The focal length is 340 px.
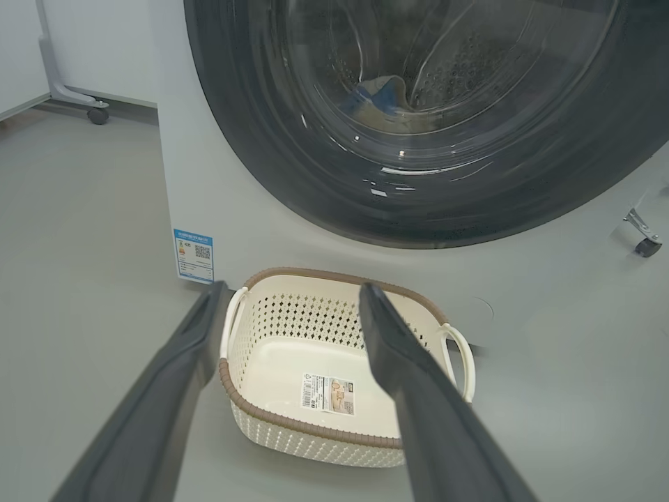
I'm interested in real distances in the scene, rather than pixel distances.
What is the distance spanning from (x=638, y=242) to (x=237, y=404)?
1.265 meters

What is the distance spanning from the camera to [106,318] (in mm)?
524

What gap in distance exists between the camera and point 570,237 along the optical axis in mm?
454

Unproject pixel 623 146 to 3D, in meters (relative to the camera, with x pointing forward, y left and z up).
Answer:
(0.343, -0.272, 0.099)

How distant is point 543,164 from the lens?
0.371 meters

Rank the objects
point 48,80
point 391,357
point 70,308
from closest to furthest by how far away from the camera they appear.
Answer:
1. point 391,357
2. point 70,308
3. point 48,80

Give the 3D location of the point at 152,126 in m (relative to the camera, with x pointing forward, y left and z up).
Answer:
(1.055, 0.604, 0.415)

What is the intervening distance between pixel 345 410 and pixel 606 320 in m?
0.647

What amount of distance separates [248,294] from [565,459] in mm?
515

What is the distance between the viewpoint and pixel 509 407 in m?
0.568

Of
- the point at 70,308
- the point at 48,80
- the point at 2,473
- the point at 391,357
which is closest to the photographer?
the point at 391,357

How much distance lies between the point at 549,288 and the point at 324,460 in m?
0.382

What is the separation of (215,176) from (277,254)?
0.494 ft

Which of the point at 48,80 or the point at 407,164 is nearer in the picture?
the point at 407,164

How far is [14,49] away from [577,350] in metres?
1.503

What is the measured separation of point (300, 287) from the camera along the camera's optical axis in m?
0.512

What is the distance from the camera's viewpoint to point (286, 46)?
0.347 metres

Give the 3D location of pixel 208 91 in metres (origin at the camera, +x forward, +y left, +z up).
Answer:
(0.345, 0.135, 0.171)

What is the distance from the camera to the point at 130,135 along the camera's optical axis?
39.21 inches

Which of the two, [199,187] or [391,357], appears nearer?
[391,357]

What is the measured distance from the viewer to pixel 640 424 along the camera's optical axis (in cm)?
60.4

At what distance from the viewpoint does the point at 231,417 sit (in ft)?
1.498
